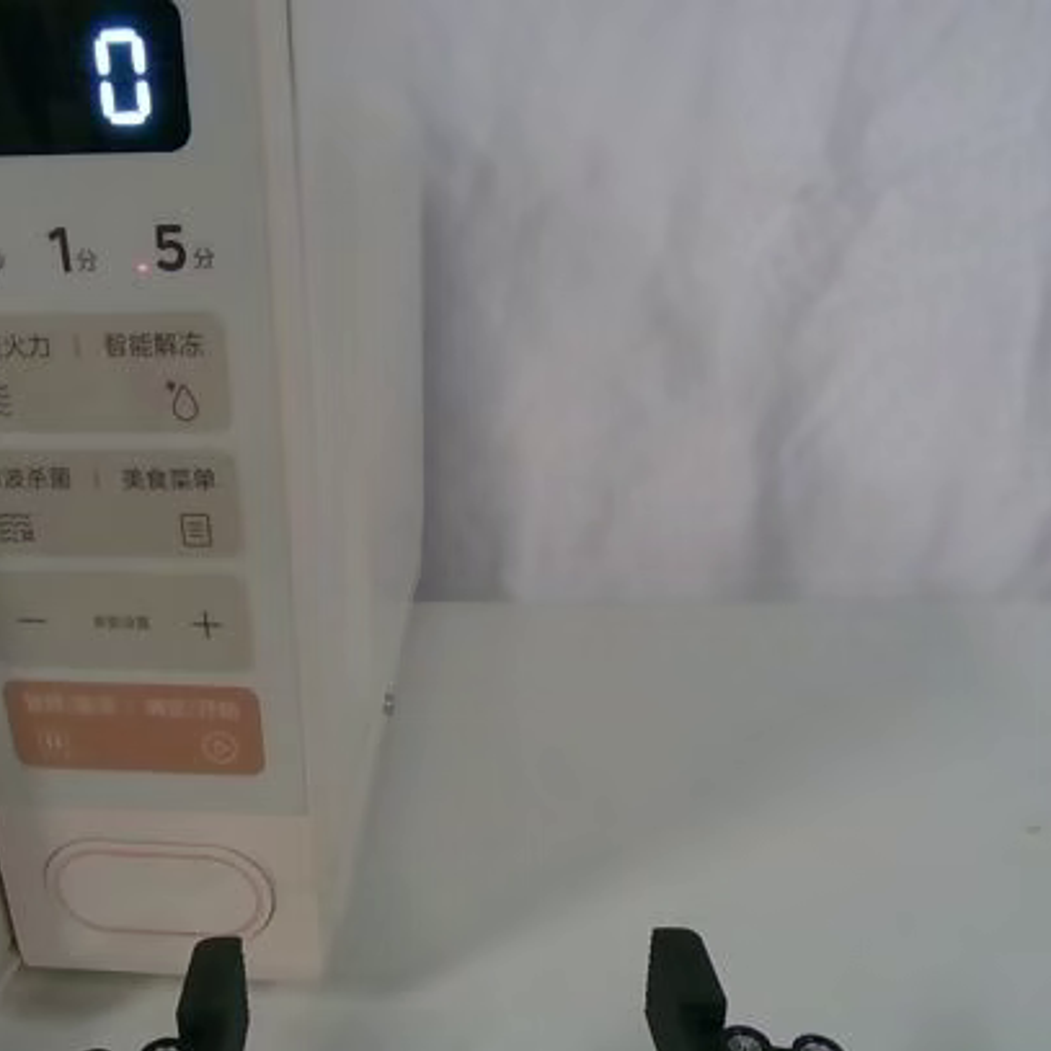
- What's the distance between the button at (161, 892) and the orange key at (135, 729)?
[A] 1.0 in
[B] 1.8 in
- [B] 1.8 in
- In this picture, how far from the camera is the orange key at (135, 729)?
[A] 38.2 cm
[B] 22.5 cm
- [B] 22.5 cm
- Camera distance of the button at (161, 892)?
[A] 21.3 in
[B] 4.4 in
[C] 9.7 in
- [C] 9.7 in
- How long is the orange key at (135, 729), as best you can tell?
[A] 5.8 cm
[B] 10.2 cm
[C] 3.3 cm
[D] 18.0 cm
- [A] 5.8 cm
